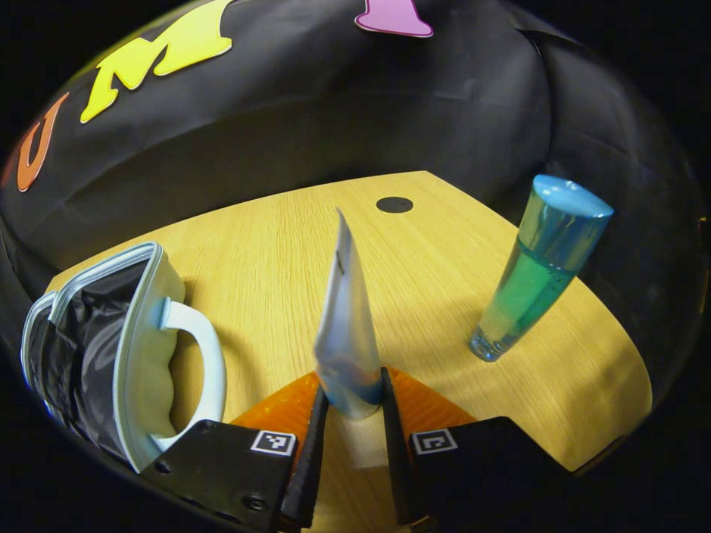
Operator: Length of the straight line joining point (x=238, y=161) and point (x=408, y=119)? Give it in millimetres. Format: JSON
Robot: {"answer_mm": 301}
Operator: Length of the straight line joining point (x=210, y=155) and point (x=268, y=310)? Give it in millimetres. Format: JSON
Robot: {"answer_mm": 312}
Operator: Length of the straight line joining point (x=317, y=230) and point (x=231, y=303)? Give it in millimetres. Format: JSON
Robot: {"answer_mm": 134}
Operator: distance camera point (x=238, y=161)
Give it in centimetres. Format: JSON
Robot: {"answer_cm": 32.2}
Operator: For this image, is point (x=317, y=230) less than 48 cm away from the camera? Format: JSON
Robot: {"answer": true}
